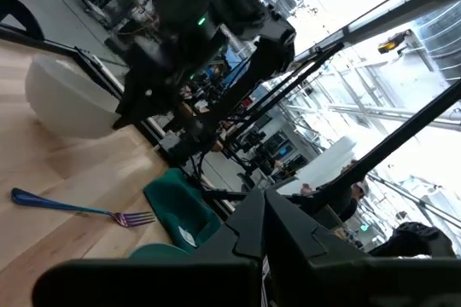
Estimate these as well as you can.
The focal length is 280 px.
**Question:** Turn this photo upside down. Is the handle at (23, 199) then to the right or left of the gripper?
**Answer:** right

**Question:** If the fork at (130, 220) had been mistakenly moved to exactly where the handle at (23, 199) is, which way would it need to go back in the image, right or left?
**Answer:** right

**Question:** Should someone push the fork at (130, 220) leftward, as the camera sees it, to bring it within the gripper's reach?
**Answer:** no

